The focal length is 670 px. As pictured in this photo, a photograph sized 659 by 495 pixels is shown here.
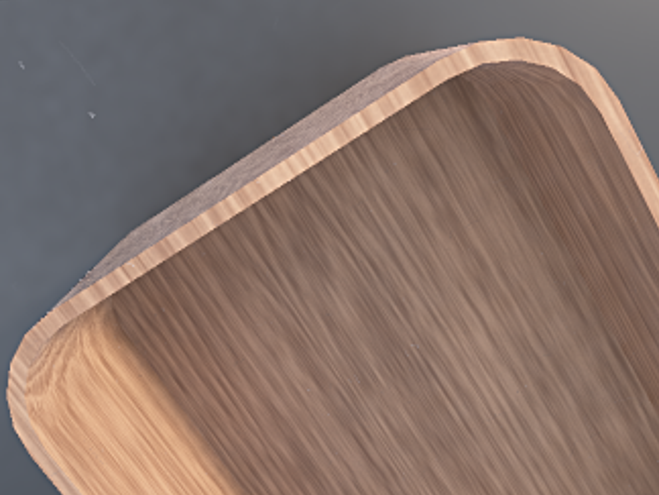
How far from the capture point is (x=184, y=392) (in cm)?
23.8

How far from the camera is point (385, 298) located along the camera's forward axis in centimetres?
23.4

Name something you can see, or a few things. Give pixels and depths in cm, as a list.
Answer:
- bin (456, 410): 24.6 cm

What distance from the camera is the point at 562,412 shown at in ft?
0.816

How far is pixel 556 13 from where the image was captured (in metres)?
0.219

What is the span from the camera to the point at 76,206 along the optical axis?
222 millimetres

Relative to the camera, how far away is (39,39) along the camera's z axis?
209 millimetres

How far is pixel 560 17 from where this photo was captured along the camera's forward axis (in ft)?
0.720

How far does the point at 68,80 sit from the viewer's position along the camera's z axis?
21.3cm
